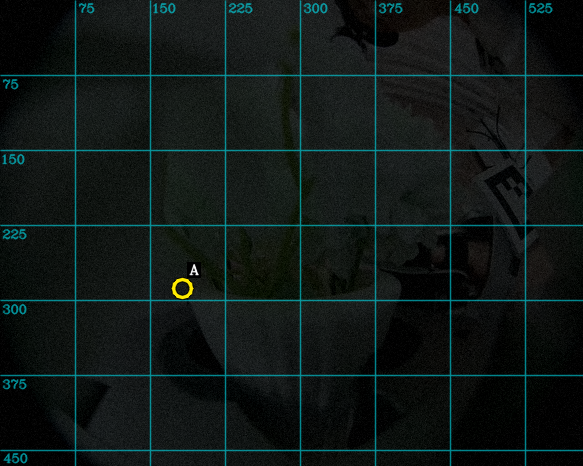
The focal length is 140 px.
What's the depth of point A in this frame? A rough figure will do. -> Roughly 60 cm from the viewpoint.
